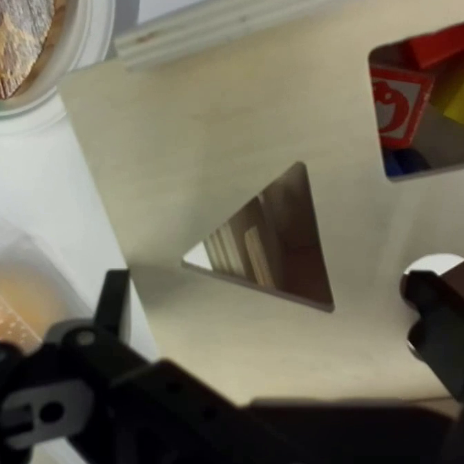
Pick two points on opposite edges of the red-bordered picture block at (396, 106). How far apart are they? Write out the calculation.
True span ≈ 3.3 cm
Edges: (389, 148), (403, 69)
Span in pixels = √((403 − 389)² + (148 − 69)²) = 80 px
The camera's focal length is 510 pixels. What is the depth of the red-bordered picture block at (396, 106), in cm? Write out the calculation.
Depth = focal length × true span / span in pixels = 510 × 3.3 / 80 = 21.0 cm
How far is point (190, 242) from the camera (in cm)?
15.7
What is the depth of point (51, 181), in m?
0.305
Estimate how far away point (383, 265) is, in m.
0.149
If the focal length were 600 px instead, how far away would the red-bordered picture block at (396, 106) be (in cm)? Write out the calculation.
Depth = focal length × true span / span in pixels = 600 × 3.3 / 80 = 24.8 cm
